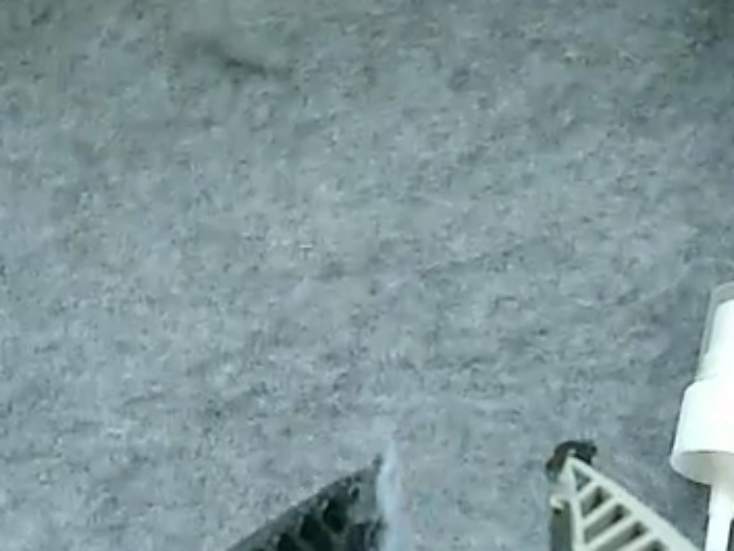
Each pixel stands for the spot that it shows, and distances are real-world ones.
The distance of point 40,512 from point 441,354 is about 106 mm.
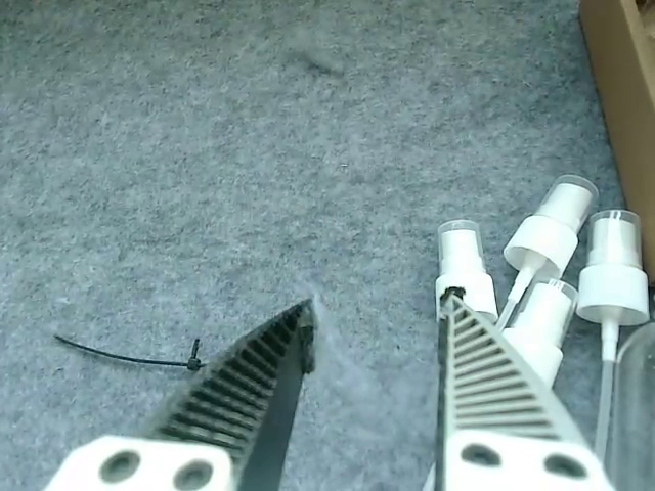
The distance of point 416,310 from the loose tops located at 542,240 is about 56 mm.
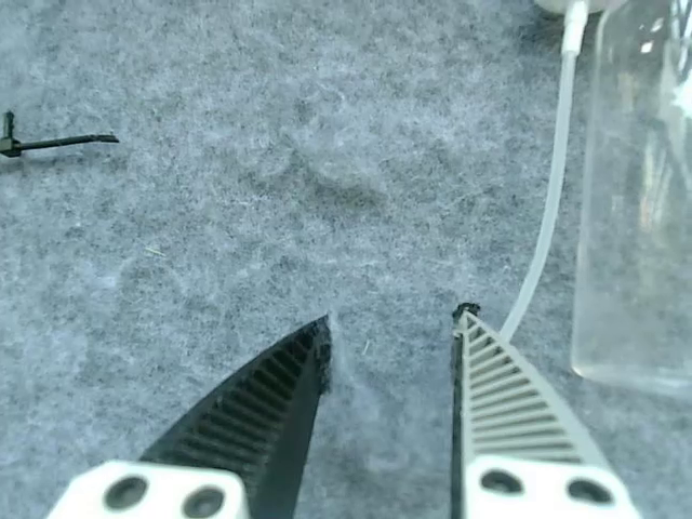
The distance of point 234,349 from the tube located at 549,195 is about 94 mm.
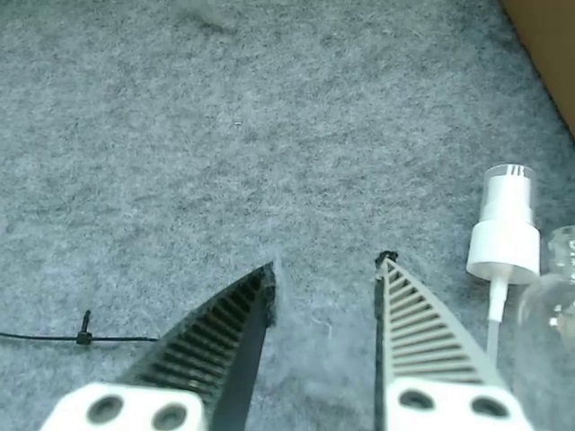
The distance of point 197,227 from point 265,117 is about 63 mm.
